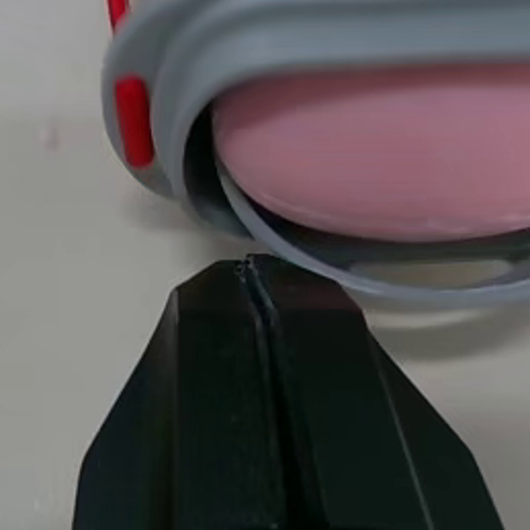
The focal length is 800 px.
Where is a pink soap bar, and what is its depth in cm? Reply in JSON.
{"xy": [463, 150], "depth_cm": 8.8}
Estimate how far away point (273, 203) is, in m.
0.094
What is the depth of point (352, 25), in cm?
8.4
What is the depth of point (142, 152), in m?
0.099
